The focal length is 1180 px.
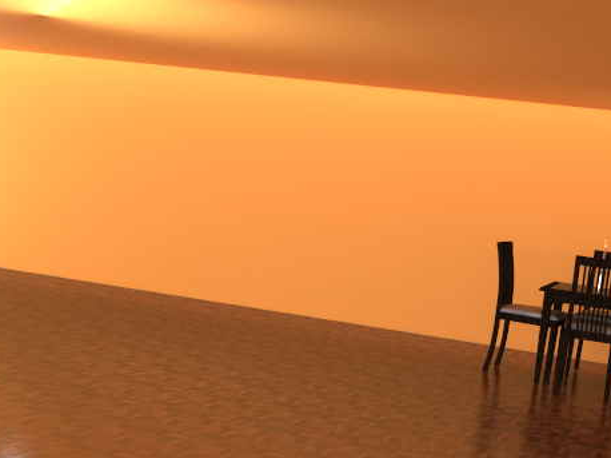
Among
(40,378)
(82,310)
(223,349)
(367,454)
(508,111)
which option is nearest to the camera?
(367,454)

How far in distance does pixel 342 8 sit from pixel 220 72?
462 cm

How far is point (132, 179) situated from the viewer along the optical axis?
939 cm

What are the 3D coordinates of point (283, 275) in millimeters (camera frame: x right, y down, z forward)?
(-166, 357, 8991)

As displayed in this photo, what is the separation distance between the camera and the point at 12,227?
974cm

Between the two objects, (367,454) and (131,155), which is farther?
(131,155)

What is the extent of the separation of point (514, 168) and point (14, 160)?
159 inches

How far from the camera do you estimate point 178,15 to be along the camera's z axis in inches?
217

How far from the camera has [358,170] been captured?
8.79 metres

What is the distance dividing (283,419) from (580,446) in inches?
54.0

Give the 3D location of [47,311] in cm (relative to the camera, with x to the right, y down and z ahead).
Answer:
(-165, 53, 760)

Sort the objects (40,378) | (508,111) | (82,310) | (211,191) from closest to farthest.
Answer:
(40,378) < (82,310) < (508,111) < (211,191)

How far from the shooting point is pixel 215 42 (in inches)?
258

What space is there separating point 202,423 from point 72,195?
499 cm

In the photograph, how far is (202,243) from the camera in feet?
30.2

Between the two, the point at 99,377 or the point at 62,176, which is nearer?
the point at 99,377

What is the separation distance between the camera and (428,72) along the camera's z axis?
22.2ft

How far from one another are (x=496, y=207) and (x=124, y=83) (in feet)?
10.1

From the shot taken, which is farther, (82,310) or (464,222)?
(464,222)

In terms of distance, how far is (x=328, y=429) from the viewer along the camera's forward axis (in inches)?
199

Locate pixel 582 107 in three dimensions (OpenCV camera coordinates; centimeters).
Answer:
(183, -80, 784)

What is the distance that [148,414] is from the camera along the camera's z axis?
16.3 ft

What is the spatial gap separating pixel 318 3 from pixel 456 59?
1510 millimetres
